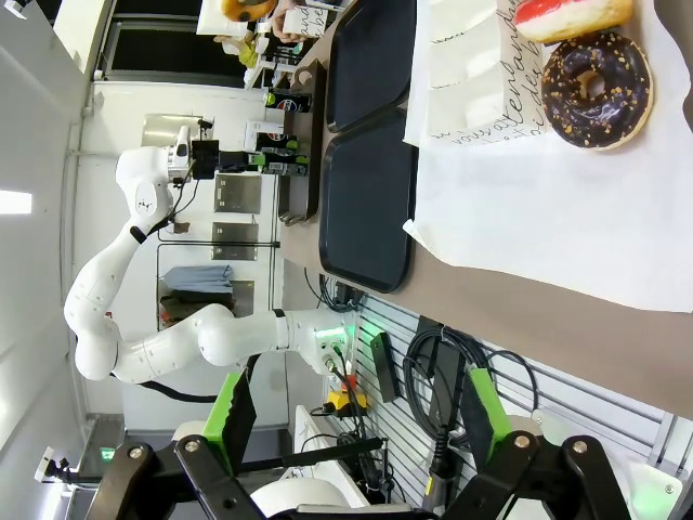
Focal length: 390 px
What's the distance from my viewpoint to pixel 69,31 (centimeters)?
260.5
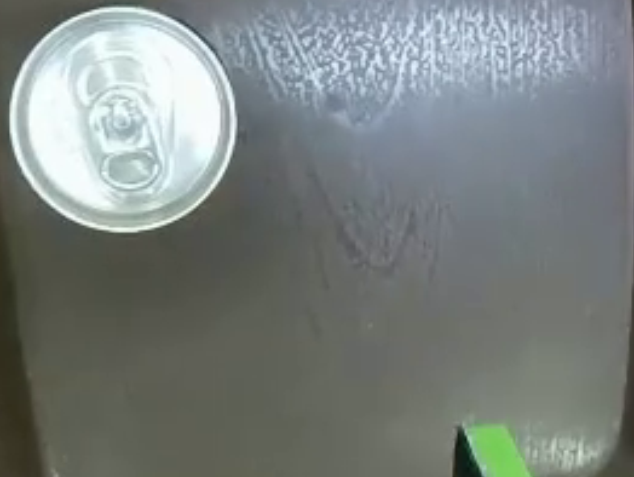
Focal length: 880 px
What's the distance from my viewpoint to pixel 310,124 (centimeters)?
31.8
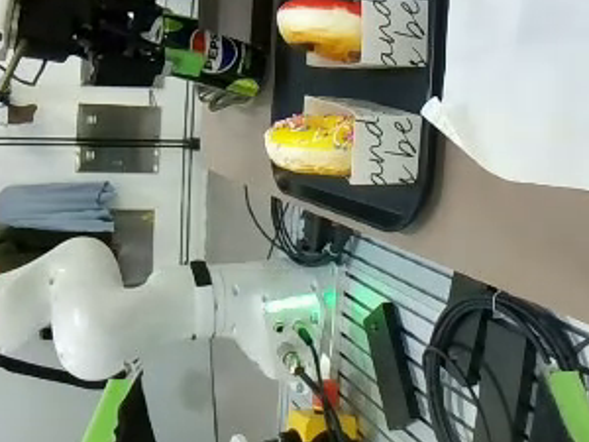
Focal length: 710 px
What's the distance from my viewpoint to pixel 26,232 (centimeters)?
414.1
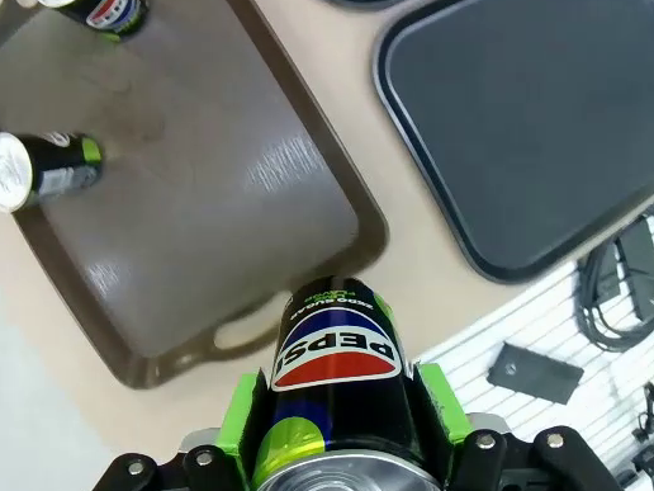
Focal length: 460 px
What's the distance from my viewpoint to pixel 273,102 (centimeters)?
36.8
